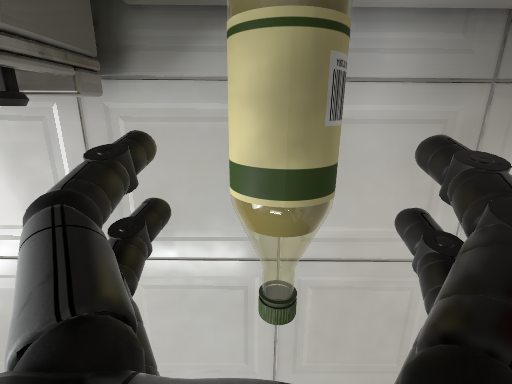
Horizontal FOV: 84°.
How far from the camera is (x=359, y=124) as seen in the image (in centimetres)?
34.4

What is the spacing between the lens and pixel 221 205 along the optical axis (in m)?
0.38

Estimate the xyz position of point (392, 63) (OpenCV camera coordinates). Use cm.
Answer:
(15.7, -14.8, 32.4)

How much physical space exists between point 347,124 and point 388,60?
82 millimetres

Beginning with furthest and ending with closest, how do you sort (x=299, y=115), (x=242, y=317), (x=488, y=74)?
1. (x=242, y=317)
2. (x=488, y=74)
3. (x=299, y=115)

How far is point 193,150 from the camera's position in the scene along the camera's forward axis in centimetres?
35.3

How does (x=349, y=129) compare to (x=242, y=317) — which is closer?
(x=349, y=129)

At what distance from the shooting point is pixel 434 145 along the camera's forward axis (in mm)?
110

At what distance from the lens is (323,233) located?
0.39 metres

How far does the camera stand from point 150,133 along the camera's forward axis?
0.35 m

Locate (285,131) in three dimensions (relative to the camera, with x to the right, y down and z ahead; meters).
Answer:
(0.017, -0.034, 0.160)

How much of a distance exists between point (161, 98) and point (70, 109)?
0.11 metres

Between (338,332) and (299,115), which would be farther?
(338,332)

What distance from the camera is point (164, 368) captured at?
45.7cm

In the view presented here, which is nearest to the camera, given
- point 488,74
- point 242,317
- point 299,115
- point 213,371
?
point 299,115

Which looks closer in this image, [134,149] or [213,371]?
[134,149]

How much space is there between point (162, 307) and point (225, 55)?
0.36m

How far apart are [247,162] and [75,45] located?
0.21m

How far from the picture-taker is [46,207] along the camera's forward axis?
0.07m

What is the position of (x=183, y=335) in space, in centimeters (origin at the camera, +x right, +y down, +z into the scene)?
(-11.2, 22.3, 43.7)

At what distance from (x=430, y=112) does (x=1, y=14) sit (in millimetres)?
406

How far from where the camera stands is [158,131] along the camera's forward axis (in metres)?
0.35

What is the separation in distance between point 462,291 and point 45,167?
437 millimetres
